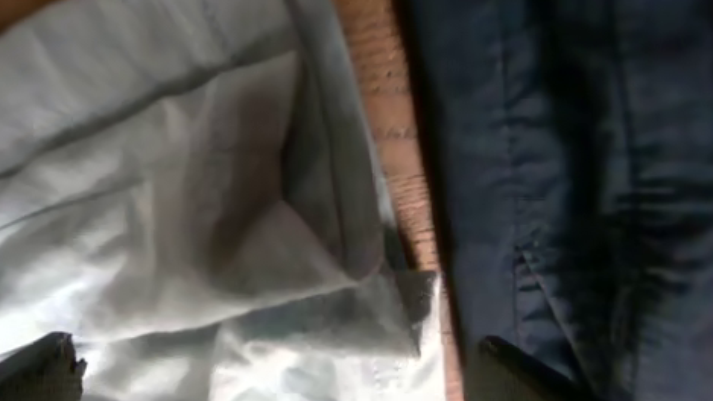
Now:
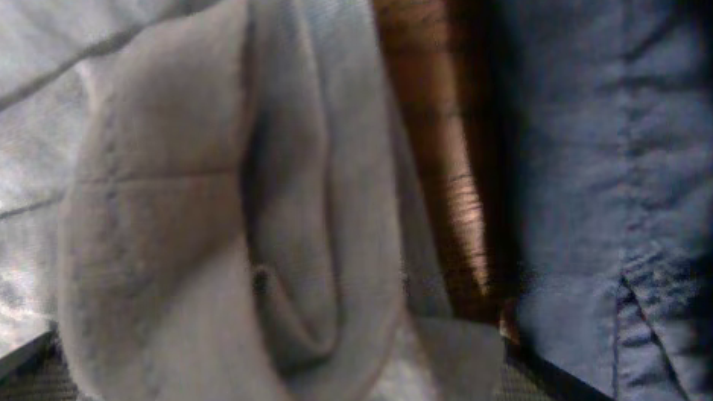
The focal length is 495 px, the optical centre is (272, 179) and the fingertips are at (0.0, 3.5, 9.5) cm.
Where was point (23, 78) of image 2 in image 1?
[122, 106]
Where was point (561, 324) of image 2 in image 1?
[478, 277]
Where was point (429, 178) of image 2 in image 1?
[389, 177]
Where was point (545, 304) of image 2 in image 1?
[466, 263]
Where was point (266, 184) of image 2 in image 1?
[293, 170]
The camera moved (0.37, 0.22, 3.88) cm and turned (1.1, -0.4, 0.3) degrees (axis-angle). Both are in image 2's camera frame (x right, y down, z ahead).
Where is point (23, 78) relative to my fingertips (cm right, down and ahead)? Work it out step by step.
In image 1: (122, 106)
Lens distortion: small
With the camera's turn undone = (122, 106) rotated by (-1.1, 0.4, -0.3) degrees = (126, 117)
Disparity in x = 126 - 23 = 103 px
Pixels from centre = 126 - 272 = -146 px
Depth = (focal length * move right - pixels from centre * move ahead) / disparity = (495 * 0.37 - (-146) * 3.88) / 103 = (183.15 - (-566.48)) / 103 = 749.63 / 103 = 7.3 cm
Right of the camera = (x - centre x) * depth / focal length = (23 - 272) * 7.3 / 495 = -3.7 cm
Down from the camera = (y - centre y) * depth / focal length = (78 - 179) * 7.3 / 495 = -1.5 cm
From the fingertips = (right, down, depth) - fingertips = (-3.7, -1.5, 7.3) - (0.0, 3.5, 9.5) = (-3.7, -5.0, -2.2) cm
Between the fingers? no
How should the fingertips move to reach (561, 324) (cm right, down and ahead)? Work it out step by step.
In image 1: (478, 277)
Lens distortion: small
With the camera's turn undone = (478, 277) rotated by (-1.1, 0.4, -0.3) degrees = (483, 286)
Disparity in x = 483 - 561 = -78 px
Pixels from centre = 483 - 272 = 211 px
Depth = (focal length * move right - pixels from centre * move ahead) / disparity = (495 * 0.37 - 211 * 3.88) / (-78) = (183.15 - 818.68) / (-78) = -635.53 / (-78) = 8.1 cm
Right of the camera = (x - centre x) * depth / focal length = (561 - 272) * 8.1 / 495 = 4.7 cm
Down from the camera = (y - centre y) * depth / focal length = (324 - 179) * 8.1 / 495 = 2.4 cm
From the fingertips = (right, down, depth) - fingertips = (4.7, 2.4, 8.1) - (0.0, 3.5, 9.5) = (4.7, -1.1, -1.4) cm
Between the fingers? maybe
